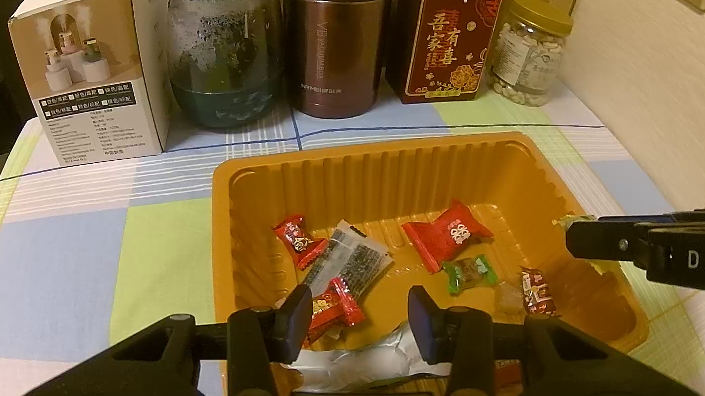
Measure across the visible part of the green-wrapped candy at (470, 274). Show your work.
Actual span ≈ 2.3 cm
Edges: (466, 258), (473, 287)
Span in the image = √((473 − 466)² + (287 − 258)²) = 30 px
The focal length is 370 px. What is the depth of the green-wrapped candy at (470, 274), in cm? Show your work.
Depth = focal length × actual span / span in the image = 370 × 2.3 / 30 = 28.4 cm
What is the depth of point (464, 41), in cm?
38.1
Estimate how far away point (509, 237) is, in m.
0.31
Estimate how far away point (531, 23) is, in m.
0.39
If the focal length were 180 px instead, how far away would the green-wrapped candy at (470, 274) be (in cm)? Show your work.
Depth = focal length × actual span / span in the image = 180 × 2.3 / 30 = 13.8 cm
